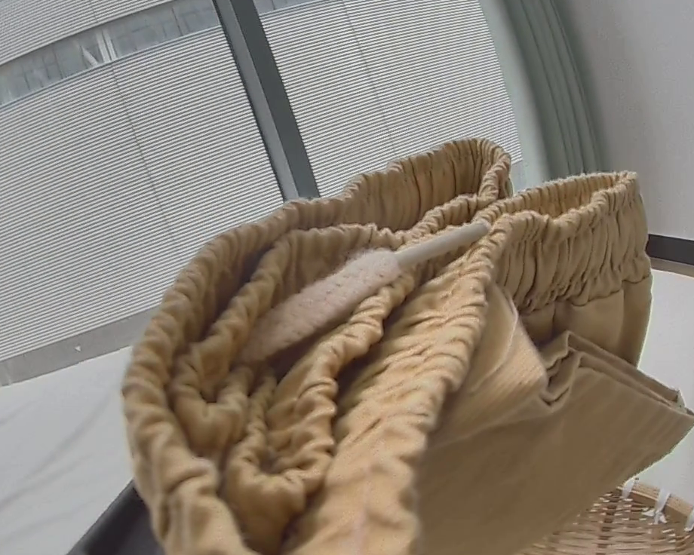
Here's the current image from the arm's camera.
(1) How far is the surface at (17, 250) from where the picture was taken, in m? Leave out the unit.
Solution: 0.867
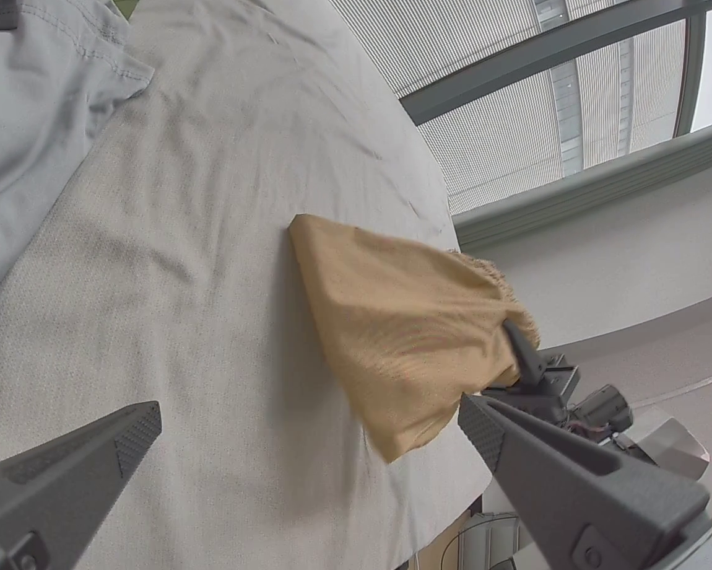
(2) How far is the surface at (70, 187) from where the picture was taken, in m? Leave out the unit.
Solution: 0.147
